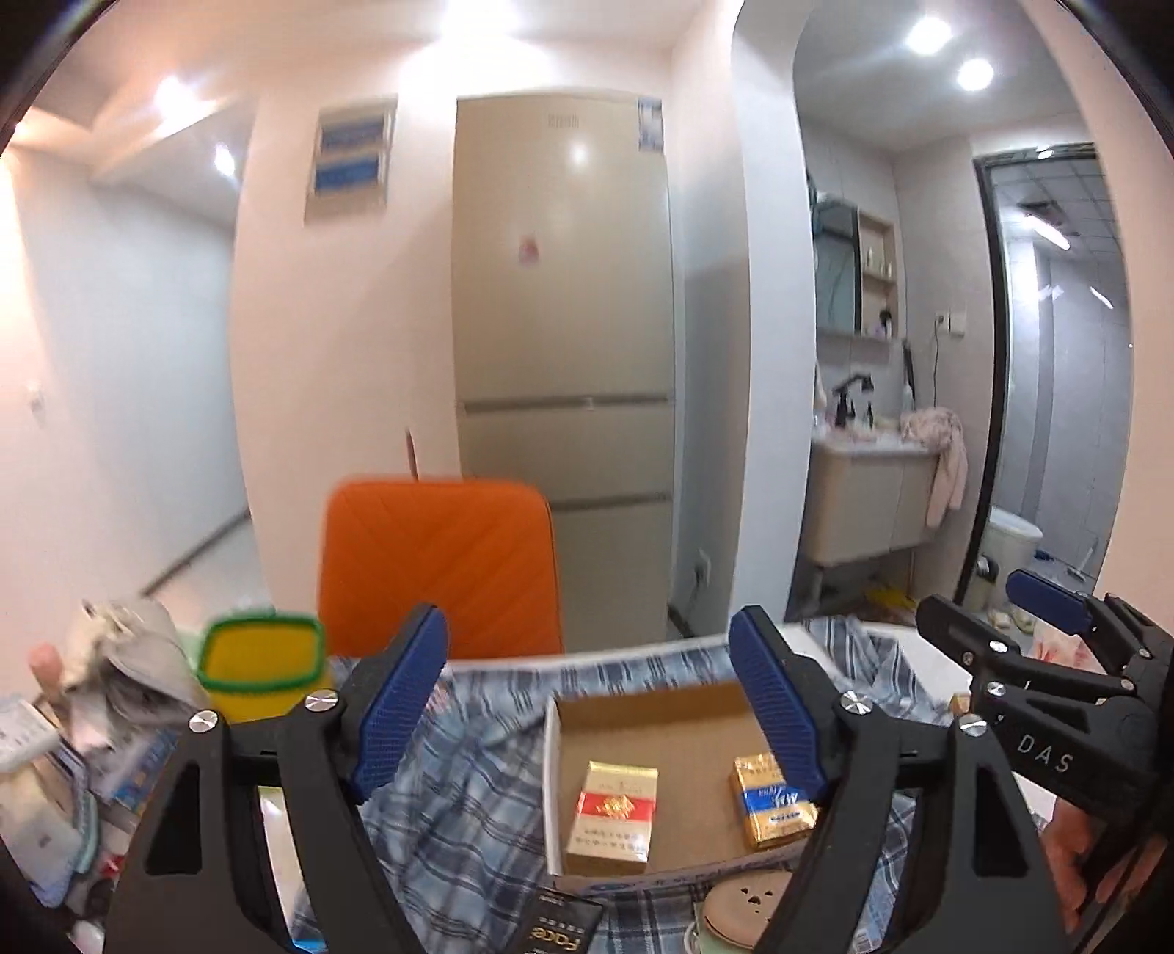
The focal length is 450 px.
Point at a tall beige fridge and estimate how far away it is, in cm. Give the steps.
Position in the image: (566, 368)
Edges: (454, 372), (674, 368)
Size in the image = sqrt((674 - 454)^2 + (372 - 368)^2) = 220 px
True size: about 51.0 cm
Distance = focal length * true size / size in the image = 450 * 51.0 / 220 = 104.3 cm
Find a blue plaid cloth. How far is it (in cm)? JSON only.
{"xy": [470, 808], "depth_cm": 27.3}
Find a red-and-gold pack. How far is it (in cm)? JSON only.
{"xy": [613, 819], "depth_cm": 25.8}
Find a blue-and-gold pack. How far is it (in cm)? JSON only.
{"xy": [771, 804], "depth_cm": 25.9}
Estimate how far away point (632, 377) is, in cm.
102.4
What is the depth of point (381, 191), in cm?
118.5
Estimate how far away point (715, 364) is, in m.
1.354
